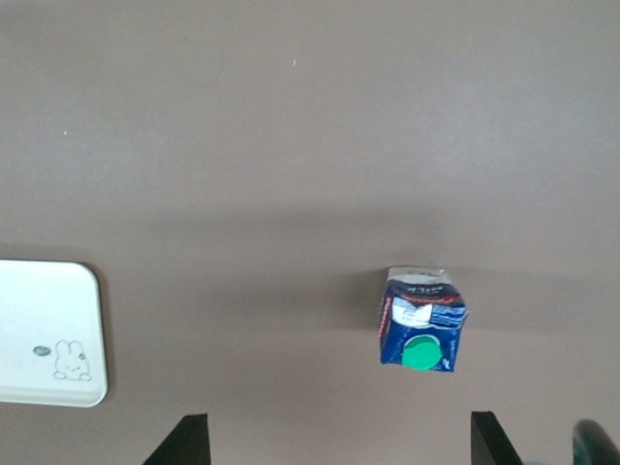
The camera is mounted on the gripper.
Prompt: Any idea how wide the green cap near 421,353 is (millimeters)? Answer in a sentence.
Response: The span of the green cap near 421,353 from edge to edge is 34 millimeters.

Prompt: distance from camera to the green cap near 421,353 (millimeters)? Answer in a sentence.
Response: The green cap near 421,353 appears at a camera distance of 389 millimeters.

